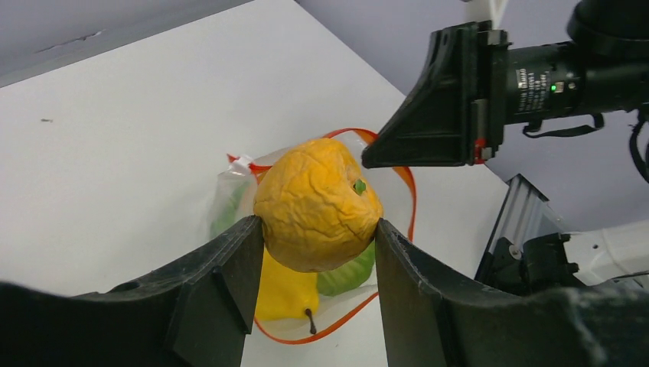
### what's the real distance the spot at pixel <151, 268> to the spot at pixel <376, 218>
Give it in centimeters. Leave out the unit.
35.5

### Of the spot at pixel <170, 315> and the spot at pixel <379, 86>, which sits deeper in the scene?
spot at pixel <379, 86>

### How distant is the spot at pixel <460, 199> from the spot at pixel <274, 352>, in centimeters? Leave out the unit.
46.0

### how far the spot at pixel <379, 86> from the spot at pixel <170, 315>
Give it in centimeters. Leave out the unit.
73.6

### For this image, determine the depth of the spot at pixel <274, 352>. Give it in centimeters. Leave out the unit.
40.2

